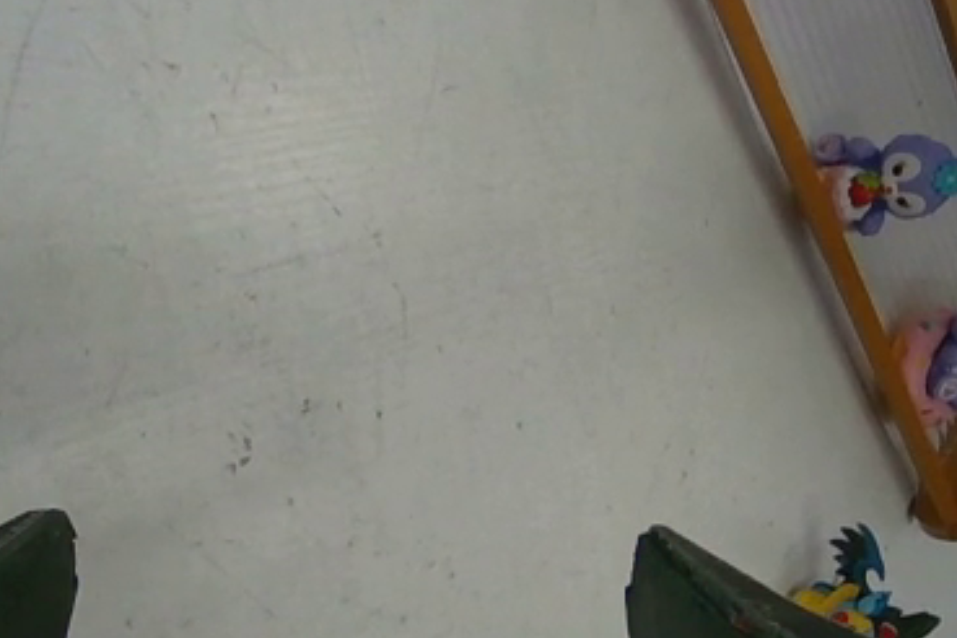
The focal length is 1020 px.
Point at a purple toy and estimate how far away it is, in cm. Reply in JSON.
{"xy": [909, 180], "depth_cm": 43.8}
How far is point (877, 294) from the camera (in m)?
0.510
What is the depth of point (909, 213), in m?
0.452
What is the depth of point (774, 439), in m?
0.465
